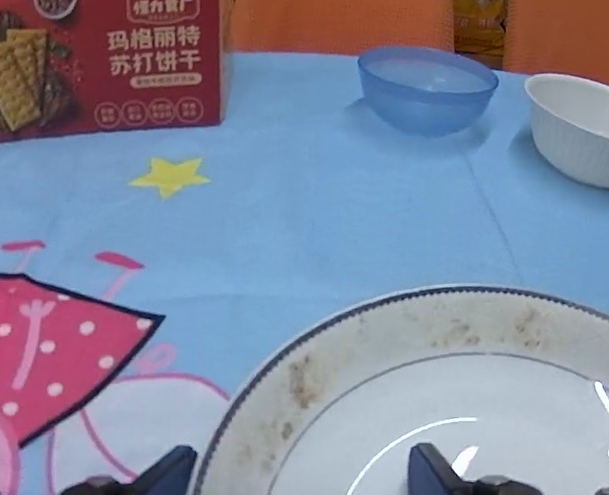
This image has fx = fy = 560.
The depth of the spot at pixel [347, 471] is 15 cm.
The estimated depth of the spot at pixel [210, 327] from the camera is 23 cm.
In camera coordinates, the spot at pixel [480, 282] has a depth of 26 cm.
